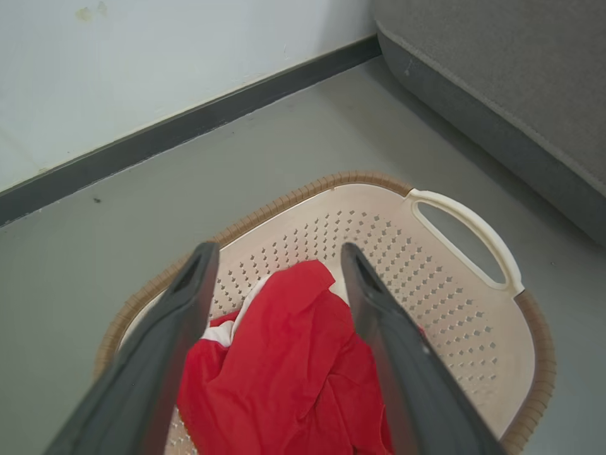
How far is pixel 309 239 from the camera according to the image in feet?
1.09

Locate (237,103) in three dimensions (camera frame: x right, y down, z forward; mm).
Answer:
(-105, -199, 490)

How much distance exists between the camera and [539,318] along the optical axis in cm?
23.0

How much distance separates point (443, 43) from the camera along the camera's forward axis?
40.0 cm

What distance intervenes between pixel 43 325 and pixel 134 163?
0.831 feet

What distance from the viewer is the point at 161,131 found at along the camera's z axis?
17.44 inches

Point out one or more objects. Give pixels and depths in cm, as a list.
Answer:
- clothing (281, 367): 29.7 cm
- basket (540, 354): 22.2 cm

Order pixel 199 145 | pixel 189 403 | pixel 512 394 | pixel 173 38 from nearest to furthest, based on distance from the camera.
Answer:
pixel 512 394 < pixel 189 403 < pixel 173 38 < pixel 199 145

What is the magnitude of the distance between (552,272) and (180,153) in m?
0.55

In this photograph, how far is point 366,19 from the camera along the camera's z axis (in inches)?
20.82

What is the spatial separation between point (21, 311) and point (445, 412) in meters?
0.47

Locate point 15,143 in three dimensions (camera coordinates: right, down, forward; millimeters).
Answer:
(-349, -103, 333)

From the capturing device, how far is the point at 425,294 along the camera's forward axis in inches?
12.80

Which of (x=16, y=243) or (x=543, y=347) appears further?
(x=16, y=243)

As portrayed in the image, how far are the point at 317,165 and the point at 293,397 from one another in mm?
320

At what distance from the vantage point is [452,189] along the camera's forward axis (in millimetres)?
469

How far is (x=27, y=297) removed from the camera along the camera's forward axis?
1.118 ft

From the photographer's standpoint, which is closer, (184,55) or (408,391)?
(408,391)
